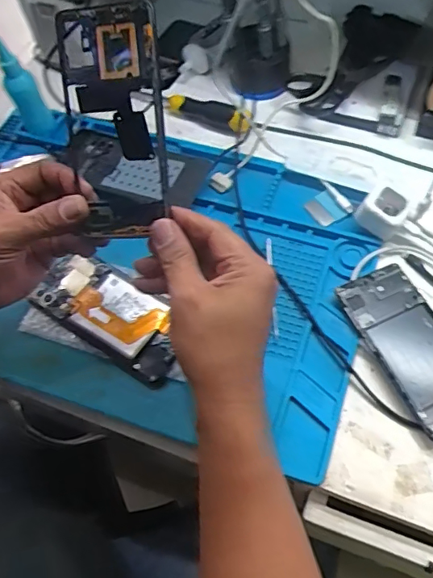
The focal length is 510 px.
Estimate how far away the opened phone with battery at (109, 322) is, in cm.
49.1
